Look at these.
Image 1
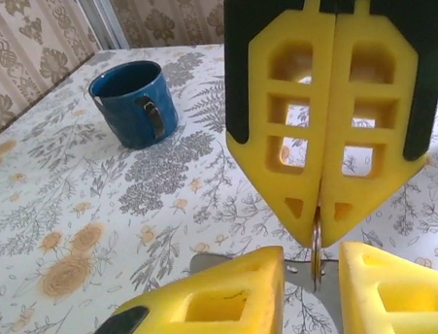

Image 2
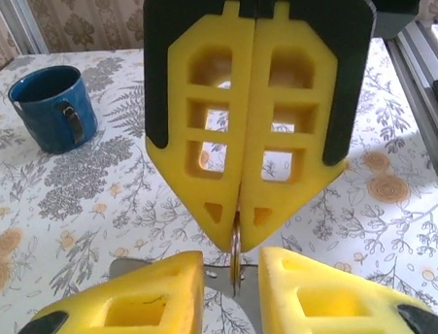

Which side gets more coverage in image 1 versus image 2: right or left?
left
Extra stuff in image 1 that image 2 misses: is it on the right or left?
left
